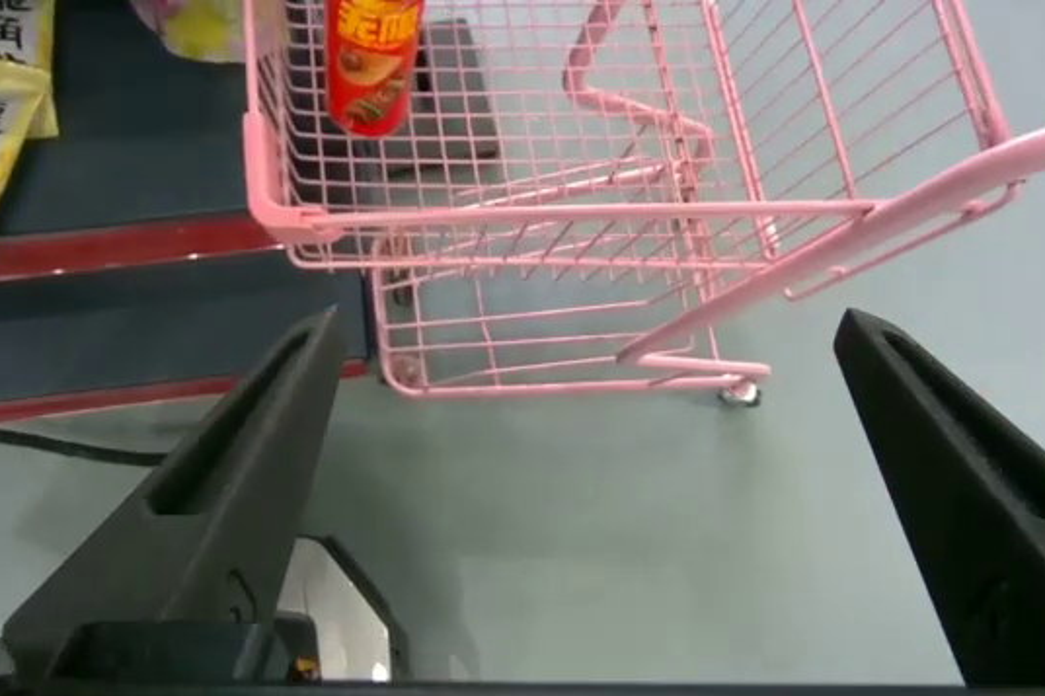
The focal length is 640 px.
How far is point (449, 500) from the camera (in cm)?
105.9
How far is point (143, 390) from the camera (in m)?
0.966
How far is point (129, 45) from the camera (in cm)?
63.0
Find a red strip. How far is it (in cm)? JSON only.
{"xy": [180, 240], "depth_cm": 62.5}
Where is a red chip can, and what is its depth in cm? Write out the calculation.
Pixel: (353, 47)
Opposite edges: (326, 68), (414, 68)
Apparent size = 414 - 326 = 88 px
Actual size ≈ 6.1 cm
Depth = focal length * actual size / apparent size = 640 * 6.1 / 88 = 44.4 cm
